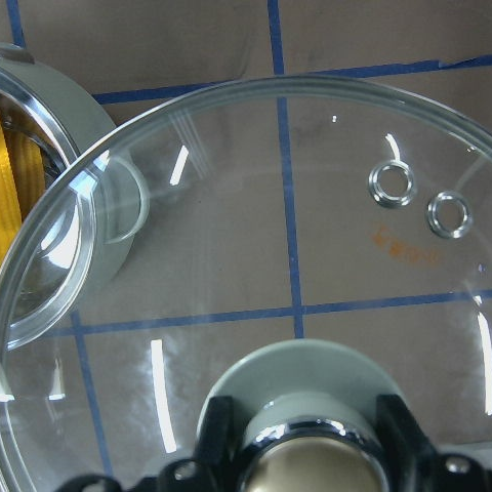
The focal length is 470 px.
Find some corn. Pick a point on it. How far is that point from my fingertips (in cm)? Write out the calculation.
Where the fingertips would meet: pixel (304, 420), depth ≈ 16.0 cm
Corn: pixel (26, 158), depth ≈ 42.4 cm
Ahead = object depth − fingertip depth = 42.4 − 16.0 = 26.4 cm
Right of the fingertips ≈ -23.2 cm
Down from the fingertips ≈ -13.6 cm
Straight-line distance = √(ahead² + right² + down²) = √(26.4² + (-23.2)² + (-13.6)²) = 37.7 cm
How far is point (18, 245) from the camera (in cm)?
17.5
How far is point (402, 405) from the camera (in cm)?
14.5
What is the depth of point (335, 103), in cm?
18.2
